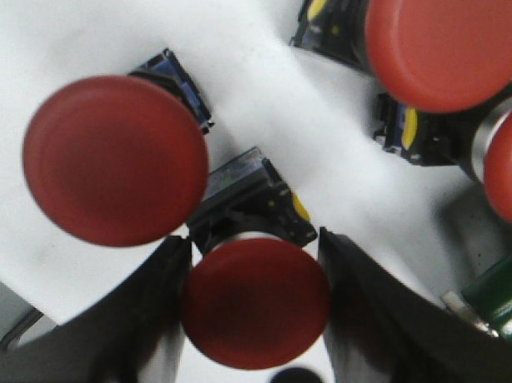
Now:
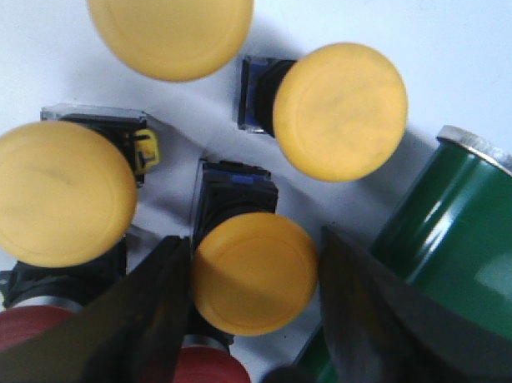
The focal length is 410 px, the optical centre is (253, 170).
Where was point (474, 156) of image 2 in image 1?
out of view
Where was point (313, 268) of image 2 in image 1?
moved
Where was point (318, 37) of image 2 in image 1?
out of view
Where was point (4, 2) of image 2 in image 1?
out of view
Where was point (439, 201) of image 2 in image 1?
out of view
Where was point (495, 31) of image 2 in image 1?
out of view
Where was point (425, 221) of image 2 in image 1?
out of view
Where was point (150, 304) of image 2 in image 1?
on the gripper
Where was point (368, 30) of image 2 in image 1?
out of view
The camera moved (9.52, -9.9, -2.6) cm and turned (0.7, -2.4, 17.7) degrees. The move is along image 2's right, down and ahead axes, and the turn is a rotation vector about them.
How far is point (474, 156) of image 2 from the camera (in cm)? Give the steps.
Match in image 1: out of view, so can't triangulate
Depth by eye ≈ 13.1 cm
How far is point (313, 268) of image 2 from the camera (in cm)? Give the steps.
Match in image 1: it moved, so can't triangulate
Depth by eye ≈ 12.2 cm
